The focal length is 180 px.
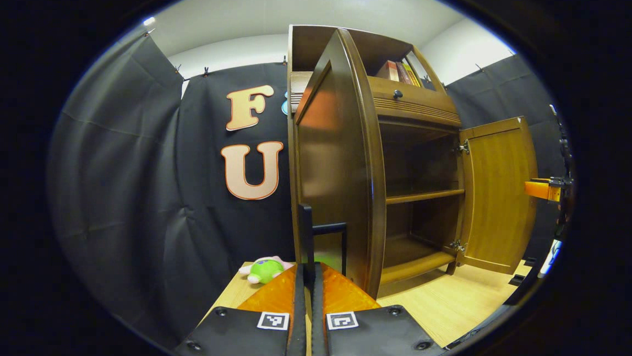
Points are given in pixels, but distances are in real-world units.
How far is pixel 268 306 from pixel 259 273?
0.600m

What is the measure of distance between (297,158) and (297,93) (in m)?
0.182

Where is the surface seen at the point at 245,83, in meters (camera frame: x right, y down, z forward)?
(-0.413, -0.655, 0.862)

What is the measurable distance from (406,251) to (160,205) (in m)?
1.093

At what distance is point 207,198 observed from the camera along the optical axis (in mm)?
801

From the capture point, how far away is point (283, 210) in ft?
2.729

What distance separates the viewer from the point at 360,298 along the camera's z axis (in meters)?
0.078

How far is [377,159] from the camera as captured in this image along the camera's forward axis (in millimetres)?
134

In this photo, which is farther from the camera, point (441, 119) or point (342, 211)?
point (441, 119)

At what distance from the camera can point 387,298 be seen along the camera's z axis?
0.400m

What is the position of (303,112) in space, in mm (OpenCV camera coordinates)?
(-24, -146, 325)

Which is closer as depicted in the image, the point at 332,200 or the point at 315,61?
the point at 332,200

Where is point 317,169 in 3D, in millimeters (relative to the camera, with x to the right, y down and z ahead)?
(3, -14, 259)

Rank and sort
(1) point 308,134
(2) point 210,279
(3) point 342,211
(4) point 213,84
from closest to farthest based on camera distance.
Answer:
(3) point 342,211 < (1) point 308,134 < (2) point 210,279 < (4) point 213,84

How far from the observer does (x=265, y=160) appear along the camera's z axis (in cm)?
82.3

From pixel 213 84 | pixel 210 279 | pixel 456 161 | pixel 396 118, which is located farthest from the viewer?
pixel 213 84

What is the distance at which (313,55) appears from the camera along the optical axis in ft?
2.277

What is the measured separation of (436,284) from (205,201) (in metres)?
1.132

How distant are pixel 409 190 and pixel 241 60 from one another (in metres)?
1.415

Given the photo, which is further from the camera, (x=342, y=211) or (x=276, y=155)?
(x=276, y=155)

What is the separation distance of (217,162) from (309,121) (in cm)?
72.3

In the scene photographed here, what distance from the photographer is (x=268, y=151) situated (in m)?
0.826

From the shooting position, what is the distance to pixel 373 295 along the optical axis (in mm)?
121
